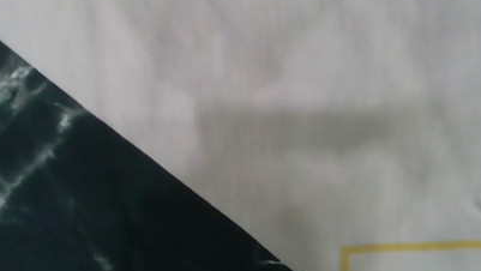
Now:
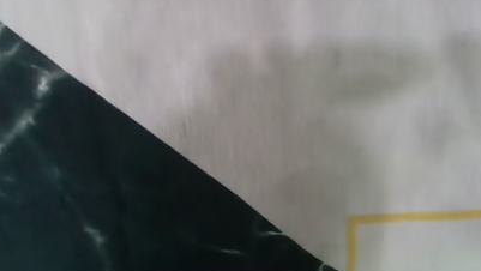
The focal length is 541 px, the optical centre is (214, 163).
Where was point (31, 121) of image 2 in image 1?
[51, 155]
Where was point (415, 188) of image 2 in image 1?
[402, 220]
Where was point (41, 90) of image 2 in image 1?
[62, 126]
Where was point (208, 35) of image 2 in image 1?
[215, 78]
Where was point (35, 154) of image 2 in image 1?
[52, 185]
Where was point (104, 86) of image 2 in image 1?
[120, 123]
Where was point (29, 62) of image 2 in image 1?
[53, 101]
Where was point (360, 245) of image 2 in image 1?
out of view
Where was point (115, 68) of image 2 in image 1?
[131, 107]
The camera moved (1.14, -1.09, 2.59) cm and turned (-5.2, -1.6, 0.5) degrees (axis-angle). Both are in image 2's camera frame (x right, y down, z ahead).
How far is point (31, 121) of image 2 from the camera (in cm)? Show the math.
Same point in image 1: (51, 155)
Lens distortion: small
With the camera's turn undone = (51, 155) rotated by (5.2, 1.6, -0.5) degrees = (66, 107)
Disparity in x = 66 - 31 = 35 px
Pixels from centre = 66 - 214 = -148 px
Depth = (focal length × move right - pixels from centre × move ahead) / disparity = (541 × 1.14 - (-148) × 2.59) / 35 = (616.74 - (-383.32)) / 35 = 1000.06 / 35 = 28.6 cm
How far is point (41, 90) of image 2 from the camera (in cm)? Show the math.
Same point in image 1: (62, 126)
Lens distortion: small
With the camera's turn undone = (62, 126) rotated by (5.2, 1.6, -0.5) degrees = (76, 78)
Disparity in x = 76 - 41 = 35 px
Pixels from centre = 76 - 214 = -138 px
Depth = (focal length × move right - pixels from centre × move ahead) / disparity = (541 × 1.14 - (-138) × 2.59) / 35 = (616.74 - (-357.42)) / 35 = 974.16 / 35 = 27.8 cm
